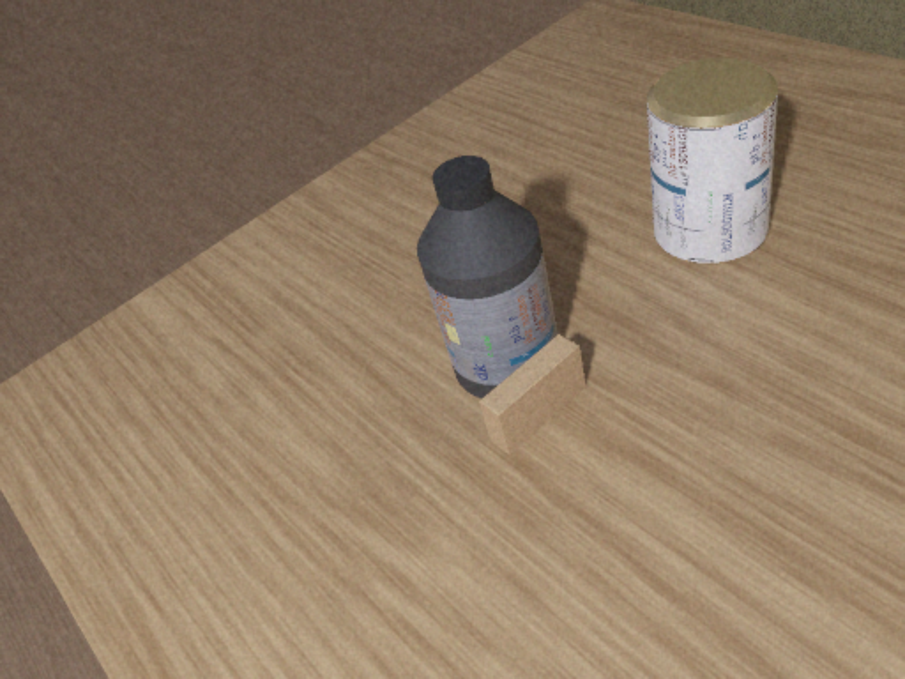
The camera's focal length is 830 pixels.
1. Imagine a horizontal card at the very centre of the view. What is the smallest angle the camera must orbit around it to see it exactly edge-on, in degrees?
about 44°
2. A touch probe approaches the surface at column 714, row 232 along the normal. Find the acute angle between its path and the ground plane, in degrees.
about 0°
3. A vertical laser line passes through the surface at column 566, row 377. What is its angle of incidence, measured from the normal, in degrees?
about 90°
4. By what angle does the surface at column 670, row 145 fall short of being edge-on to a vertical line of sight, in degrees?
about 0°
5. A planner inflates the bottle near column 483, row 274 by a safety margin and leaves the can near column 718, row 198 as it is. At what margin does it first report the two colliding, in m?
about 0.10 metres
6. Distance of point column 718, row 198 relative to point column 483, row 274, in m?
about 0.17 metres
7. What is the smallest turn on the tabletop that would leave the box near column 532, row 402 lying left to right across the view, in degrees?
about 42°
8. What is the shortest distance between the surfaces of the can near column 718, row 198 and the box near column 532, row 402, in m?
about 0.12 metres
